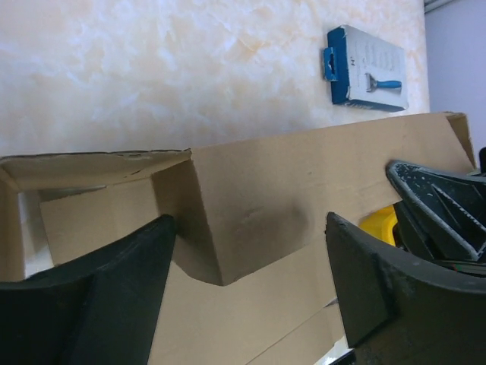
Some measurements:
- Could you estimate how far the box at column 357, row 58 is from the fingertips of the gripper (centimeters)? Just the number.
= 41.2
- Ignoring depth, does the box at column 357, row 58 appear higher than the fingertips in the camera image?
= yes
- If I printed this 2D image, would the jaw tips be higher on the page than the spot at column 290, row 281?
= yes
